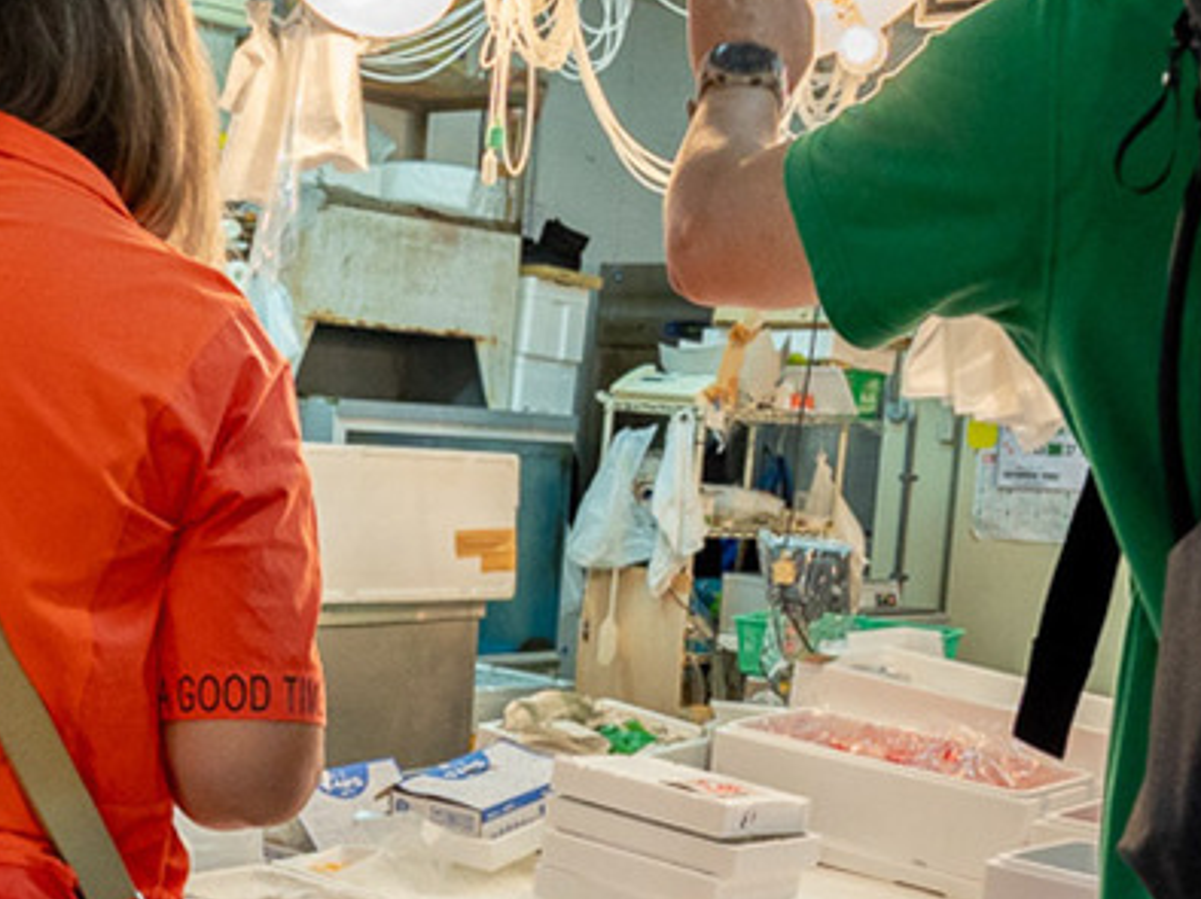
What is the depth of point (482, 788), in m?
3.582
